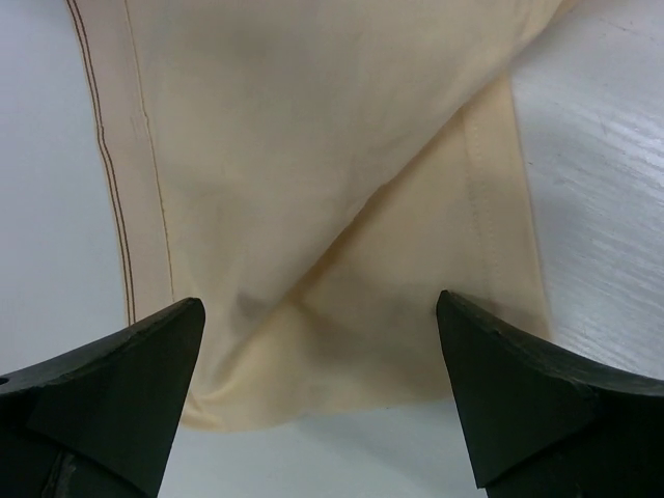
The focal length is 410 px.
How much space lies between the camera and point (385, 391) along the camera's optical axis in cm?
16.9

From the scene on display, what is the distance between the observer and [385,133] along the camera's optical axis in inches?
5.65

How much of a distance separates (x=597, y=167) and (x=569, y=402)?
0.086 meters

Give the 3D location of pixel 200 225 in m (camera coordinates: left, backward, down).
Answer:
(0.060, -0.184, -0.012)

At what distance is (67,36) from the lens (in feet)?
0.608

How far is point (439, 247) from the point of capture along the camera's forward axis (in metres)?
0.146

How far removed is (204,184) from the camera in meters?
0.177

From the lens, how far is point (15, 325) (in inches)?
10.13

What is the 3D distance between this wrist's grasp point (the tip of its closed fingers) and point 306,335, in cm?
3.3

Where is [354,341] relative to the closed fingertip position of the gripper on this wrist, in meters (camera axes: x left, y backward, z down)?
(-0.014, -0.020, 0.018)

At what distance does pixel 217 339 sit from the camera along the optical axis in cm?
19.5

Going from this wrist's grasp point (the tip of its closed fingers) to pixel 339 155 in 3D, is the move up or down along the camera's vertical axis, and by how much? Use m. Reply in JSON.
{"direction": "up", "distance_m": 0.054}

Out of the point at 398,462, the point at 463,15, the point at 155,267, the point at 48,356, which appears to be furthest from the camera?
the point at 48,356

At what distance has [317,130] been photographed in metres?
0.151

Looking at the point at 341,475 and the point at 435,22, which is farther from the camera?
the point at 341,475

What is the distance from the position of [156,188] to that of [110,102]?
44 mm

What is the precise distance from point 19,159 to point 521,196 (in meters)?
0.248

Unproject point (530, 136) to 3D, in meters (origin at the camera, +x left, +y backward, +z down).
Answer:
(-0.062, -0.128, -0.036)

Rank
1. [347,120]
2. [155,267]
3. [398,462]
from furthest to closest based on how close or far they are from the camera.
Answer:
[155,267] → [398,462] → [347,120]

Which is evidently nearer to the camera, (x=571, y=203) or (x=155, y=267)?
(x=571, y=203)

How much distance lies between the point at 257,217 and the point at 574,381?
0.128 meters

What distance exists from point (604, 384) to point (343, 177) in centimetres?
10.5

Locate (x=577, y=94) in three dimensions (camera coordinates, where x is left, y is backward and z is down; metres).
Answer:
(-0.072, -0.121, -0.047)

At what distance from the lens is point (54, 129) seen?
0.203 m

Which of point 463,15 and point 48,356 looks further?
point 48,356

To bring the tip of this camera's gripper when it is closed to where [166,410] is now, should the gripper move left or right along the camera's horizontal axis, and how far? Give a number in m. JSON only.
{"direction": "left", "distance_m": 0.042}

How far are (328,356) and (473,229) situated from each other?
8.0 centimetres
